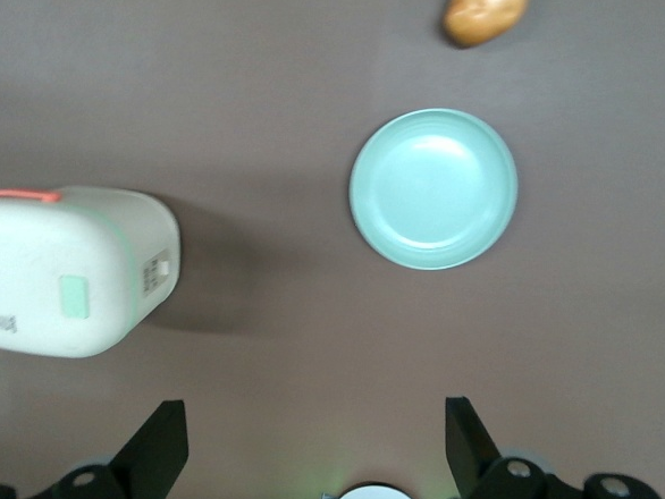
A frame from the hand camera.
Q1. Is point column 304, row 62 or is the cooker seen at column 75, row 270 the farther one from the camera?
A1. point column 304, row 62

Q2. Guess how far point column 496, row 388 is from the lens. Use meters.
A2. 0.621

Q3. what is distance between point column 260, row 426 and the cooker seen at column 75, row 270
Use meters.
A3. 0.380

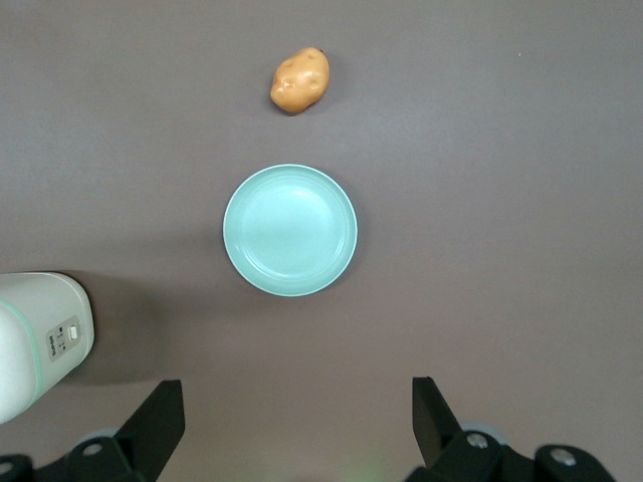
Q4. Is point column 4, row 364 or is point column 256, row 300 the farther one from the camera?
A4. point column 256, row 300

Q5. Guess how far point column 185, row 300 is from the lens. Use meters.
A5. 0.616

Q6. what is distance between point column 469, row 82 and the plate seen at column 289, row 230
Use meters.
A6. 0.346

